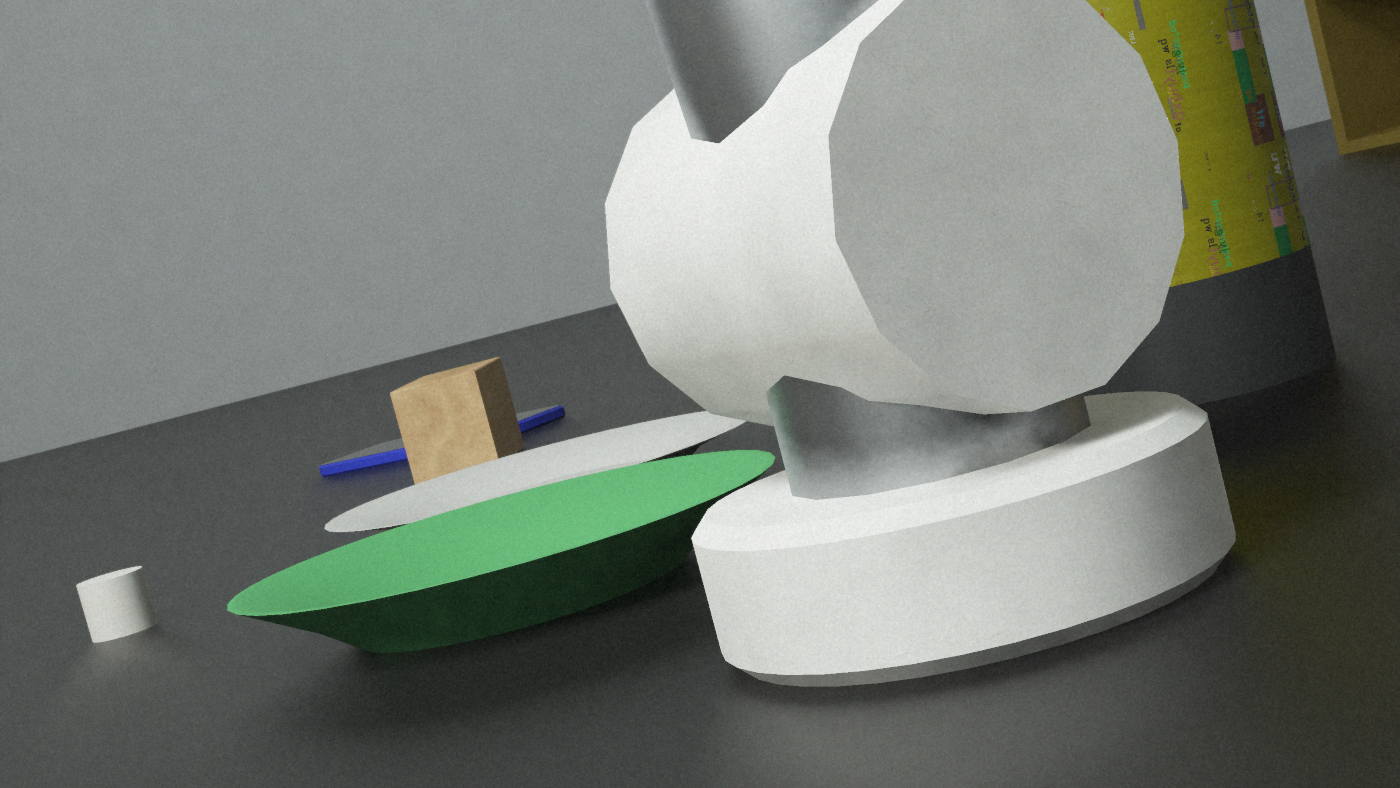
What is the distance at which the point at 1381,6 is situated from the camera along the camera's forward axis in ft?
6.863

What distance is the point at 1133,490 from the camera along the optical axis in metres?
0.396

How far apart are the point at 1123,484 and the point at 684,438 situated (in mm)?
481

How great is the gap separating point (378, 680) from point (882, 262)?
22.9 cm

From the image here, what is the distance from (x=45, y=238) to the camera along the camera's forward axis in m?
3.464

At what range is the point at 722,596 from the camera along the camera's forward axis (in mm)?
427

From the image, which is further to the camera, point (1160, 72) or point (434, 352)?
point (434, 352)

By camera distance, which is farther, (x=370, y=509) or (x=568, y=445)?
(x=568, y=445)

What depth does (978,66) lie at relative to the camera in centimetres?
39.6

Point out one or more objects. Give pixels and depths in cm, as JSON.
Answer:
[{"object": "cylinder", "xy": [117, 604], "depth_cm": 77.1}]

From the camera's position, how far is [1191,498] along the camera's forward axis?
408 mm

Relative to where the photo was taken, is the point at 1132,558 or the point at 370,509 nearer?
the point at 1132,558

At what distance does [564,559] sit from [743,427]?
407 mm

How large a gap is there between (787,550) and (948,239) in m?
0.071

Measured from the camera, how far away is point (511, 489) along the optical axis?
0.893 meters

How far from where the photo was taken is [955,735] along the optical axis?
0.352 m

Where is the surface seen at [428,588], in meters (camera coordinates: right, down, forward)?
(-0.073, 0.052, 0.532)

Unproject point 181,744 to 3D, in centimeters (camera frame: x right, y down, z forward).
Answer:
(-13.8, 9.3, 52.7)
